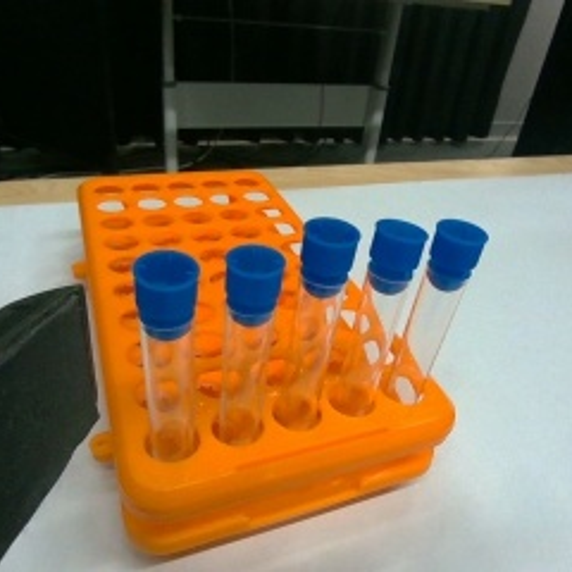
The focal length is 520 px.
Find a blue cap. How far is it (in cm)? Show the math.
Position in the image: (165, 268)
Opposite edges: (166, 251), (166, 339)
Size in the image = 339 - 251 = 88 px
Physical size ≈ 2.3 cm
Depth = focal length · physical size / size in the image = 520 · 2.3 / 88 = 13.6 cm
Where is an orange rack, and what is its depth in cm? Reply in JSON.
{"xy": [203, 499], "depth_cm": 16.2}
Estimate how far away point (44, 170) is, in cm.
183.9
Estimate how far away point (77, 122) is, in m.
1.629
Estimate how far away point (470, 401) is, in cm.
27.1
